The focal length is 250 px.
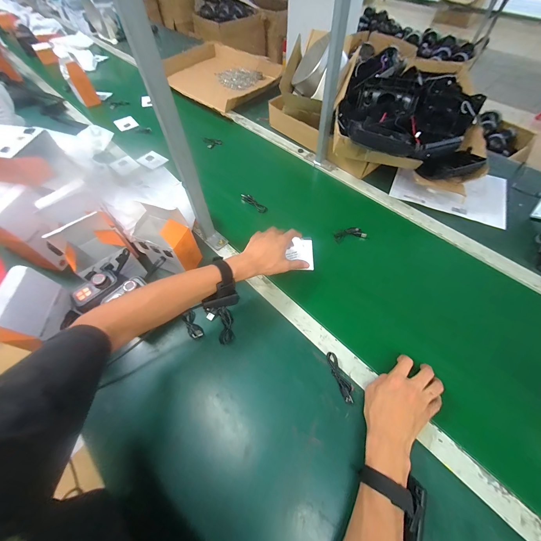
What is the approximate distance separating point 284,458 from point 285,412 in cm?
6.6

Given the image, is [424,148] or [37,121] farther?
[37,121]

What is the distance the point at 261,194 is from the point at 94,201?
482mm

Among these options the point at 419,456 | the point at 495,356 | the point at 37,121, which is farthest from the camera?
the point at 37,121

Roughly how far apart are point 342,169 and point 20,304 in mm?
805

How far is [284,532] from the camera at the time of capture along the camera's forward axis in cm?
35.0

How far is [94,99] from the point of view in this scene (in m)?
1.008

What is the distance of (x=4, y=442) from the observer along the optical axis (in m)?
0.192

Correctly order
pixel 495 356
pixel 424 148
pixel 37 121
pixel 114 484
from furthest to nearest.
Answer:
pixel 37 121 > pixel 495 356 > pixel 424 148 > pixel 114 484

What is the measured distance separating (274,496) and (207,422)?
0.488ft

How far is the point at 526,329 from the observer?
63.8cm

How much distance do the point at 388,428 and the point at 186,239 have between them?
48.3cm

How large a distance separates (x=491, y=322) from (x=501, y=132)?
5.054 ft

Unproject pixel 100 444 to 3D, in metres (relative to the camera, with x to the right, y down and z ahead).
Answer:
(-0.266, 0.272, 0.385)

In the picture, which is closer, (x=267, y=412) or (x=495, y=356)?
(x=267, y=412)

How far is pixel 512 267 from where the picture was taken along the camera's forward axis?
57.0cm

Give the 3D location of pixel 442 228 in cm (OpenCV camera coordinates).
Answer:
(45.3, -11.2, 65.0)

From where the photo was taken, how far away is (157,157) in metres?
0.836

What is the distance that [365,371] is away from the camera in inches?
18.06

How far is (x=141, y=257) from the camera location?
1.979 feet

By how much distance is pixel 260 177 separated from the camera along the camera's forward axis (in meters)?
0.835

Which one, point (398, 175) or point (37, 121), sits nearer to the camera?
point (398, 175)

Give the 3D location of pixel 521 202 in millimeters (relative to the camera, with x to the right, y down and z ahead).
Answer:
(685, -185, 672)
